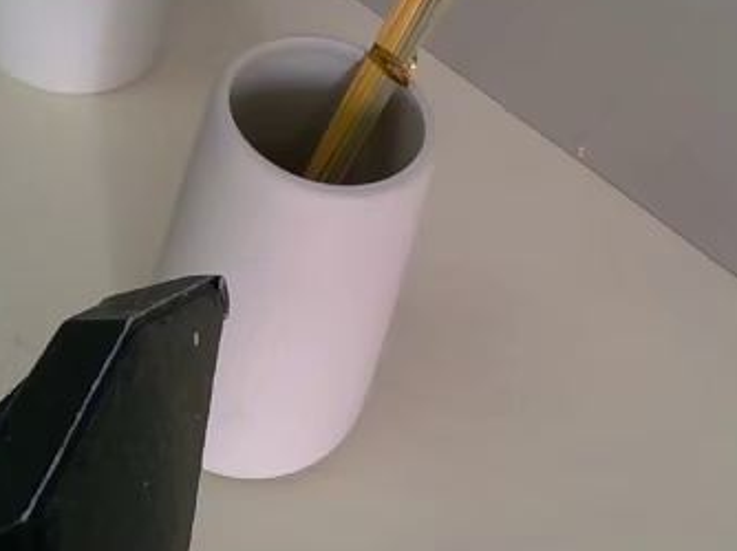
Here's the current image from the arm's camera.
Of the spot at pixel (5,411) and the spot at pixel (221,168), the shallower in depth is the spot at pixel (5,411).
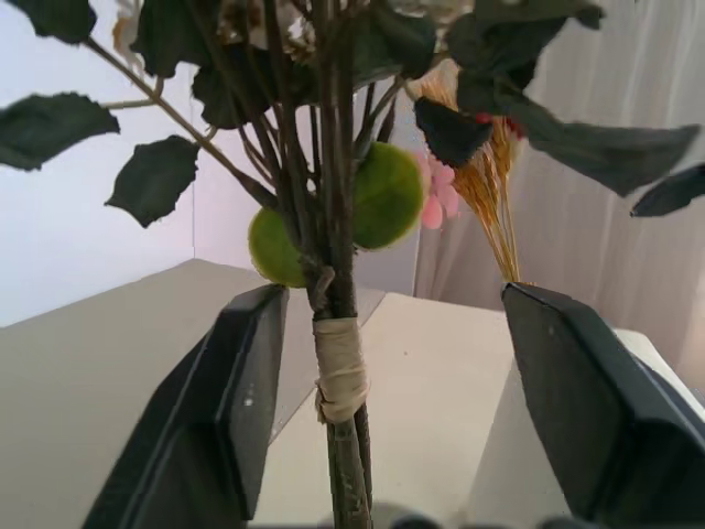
Of the spot at pixel (678,146) and the spot at pixel (402,166), the shallower in depth is the spot at pixel (678,146).
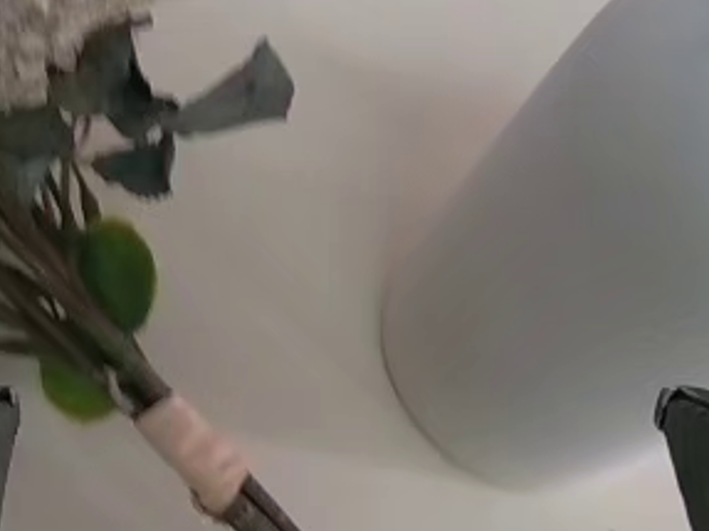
Of the spot at pixel (695,35) and the spot at pixel (104,250), the shallower in depth is the spot at pixel (695,35).
